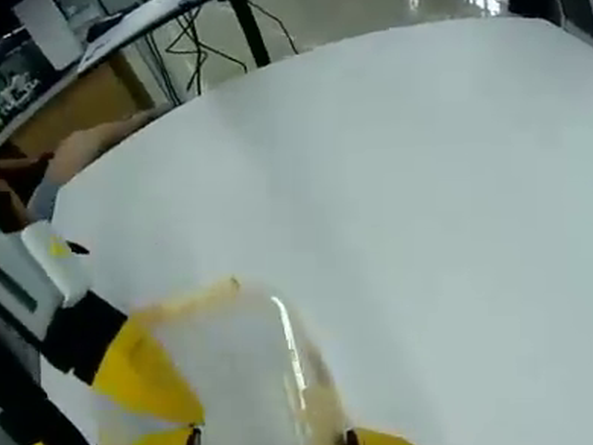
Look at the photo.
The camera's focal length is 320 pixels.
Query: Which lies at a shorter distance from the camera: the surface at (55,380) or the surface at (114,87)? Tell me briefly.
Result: The surface at (55,380), it seems.
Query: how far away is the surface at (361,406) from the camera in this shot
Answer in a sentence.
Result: I'd say 167 mm.
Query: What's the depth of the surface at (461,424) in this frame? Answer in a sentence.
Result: It's 145 mm away.
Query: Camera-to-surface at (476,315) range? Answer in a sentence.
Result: The camera is 185 mm from the surface at (476,315).
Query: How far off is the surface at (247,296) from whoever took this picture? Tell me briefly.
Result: 231 mm.
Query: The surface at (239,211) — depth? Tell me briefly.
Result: Looks like 284 mm.
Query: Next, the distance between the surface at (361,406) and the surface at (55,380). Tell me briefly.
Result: 282 mm or so.
